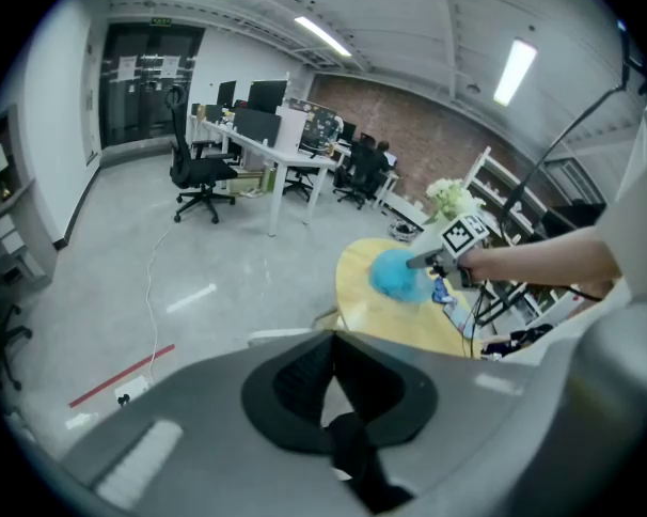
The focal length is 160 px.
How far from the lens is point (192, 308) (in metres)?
0.835

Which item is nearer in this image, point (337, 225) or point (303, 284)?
point (303, 284)

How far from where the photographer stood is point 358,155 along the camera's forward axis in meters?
2.246

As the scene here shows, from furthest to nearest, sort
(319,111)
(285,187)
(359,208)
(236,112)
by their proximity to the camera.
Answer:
1. (359,208)
2. (285,187)
3. (236,112)
4. (319,111)

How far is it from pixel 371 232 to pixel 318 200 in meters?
0.968

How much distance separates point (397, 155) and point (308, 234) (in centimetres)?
291.8

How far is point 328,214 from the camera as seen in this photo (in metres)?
2.240

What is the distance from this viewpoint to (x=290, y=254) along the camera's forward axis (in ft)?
4.725

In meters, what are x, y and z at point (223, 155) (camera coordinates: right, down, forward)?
(-0.817, -0.824, 1.054)

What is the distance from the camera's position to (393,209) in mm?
3419

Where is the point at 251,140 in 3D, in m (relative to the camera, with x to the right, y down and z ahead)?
(-0.637, -1.018, 1.146)

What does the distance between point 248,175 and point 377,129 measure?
122.13 inches

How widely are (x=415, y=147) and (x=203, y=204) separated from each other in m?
3.850

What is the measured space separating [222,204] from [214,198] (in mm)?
141

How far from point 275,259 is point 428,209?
10.772ft

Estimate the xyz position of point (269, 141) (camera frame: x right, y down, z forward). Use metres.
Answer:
(-0.420, -0.889, 1.036)

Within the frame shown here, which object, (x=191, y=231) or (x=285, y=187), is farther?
(x=285, y=187)

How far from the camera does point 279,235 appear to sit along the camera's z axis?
1572 millimetres

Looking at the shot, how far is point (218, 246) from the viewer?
1226 mm

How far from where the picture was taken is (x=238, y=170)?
1711mm

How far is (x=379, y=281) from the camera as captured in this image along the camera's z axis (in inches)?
16.90

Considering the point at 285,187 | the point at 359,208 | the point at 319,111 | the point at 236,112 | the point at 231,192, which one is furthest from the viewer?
the point at 359,208

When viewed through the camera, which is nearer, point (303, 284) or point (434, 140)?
point (303, 284)
